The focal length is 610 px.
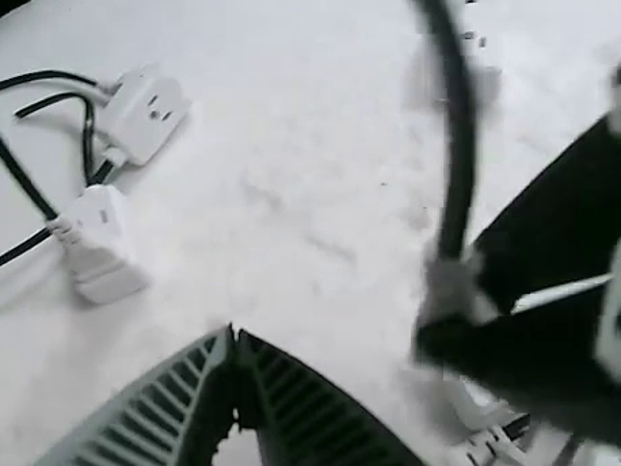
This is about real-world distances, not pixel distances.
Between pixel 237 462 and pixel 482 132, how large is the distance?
173 mm

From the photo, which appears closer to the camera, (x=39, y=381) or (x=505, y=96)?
(x=39, y=381)

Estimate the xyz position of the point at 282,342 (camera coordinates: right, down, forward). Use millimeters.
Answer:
(-11, 43, 243)

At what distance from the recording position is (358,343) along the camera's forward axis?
0.24 metres

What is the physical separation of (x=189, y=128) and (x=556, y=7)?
19.2 centimetres

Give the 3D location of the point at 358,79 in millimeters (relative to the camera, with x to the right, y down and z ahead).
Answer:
(24, -78, 311)

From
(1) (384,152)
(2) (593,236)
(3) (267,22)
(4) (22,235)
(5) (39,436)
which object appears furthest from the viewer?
(3) (267,22)

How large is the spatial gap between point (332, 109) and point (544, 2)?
0.12 meters

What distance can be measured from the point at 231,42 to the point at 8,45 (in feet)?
0.55

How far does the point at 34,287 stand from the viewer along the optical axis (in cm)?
28.5

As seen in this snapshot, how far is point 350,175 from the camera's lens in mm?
280

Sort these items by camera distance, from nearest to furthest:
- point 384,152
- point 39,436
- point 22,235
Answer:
point 39,436 < point 384,152 < point 22,235

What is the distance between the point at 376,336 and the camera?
236 mm

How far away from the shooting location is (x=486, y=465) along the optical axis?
19.6 centimetres

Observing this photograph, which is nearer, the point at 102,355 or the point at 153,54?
the point at 102,355

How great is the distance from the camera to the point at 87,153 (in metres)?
0.30

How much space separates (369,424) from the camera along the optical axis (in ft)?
0.33

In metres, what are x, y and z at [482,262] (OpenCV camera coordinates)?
(0.038, 0.006, 0.139)

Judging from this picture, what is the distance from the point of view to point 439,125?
28.4 cm

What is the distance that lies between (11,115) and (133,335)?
0.18m

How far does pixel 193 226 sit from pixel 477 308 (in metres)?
0.18

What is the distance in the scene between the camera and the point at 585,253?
0.392 feet

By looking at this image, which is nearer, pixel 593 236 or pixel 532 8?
pixel 593 236
